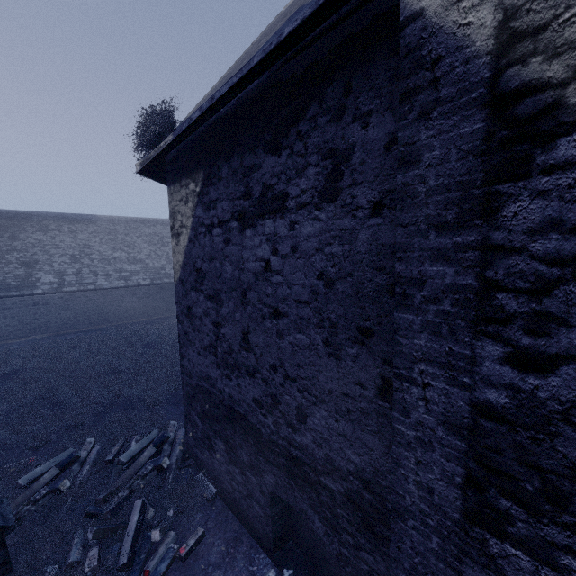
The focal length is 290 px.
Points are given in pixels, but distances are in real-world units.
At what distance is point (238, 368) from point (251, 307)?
122 cm

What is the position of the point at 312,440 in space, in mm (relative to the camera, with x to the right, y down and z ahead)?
(316, 1947, 3676)

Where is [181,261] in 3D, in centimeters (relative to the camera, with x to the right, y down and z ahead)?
(-236, -59, 637)

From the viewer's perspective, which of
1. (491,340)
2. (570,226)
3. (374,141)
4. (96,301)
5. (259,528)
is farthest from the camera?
(96,301)

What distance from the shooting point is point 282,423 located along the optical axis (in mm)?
4121

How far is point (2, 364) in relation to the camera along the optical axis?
1327 centimetres

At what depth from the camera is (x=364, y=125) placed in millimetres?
2598

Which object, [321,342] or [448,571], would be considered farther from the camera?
[321,342]

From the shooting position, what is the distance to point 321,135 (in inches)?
118

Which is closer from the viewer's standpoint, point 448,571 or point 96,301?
point 448,571

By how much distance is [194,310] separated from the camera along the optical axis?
605cm

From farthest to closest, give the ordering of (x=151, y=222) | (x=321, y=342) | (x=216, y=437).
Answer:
(x=151, y=222) > (x=216, y=437) > (x=321, y=342)

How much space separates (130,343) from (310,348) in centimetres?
1512

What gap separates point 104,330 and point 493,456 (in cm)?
2373

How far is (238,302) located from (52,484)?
5.85 meters

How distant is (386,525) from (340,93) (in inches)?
172

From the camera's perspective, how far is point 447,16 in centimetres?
146

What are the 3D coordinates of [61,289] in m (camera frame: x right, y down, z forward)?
(-16.12, 0.10, 20.52)

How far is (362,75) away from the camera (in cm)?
257

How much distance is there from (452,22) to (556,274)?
1339mm

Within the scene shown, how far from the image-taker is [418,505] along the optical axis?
1845 millimetres

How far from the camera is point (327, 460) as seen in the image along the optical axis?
352 centimetres

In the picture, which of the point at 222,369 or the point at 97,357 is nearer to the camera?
the point at 222,369
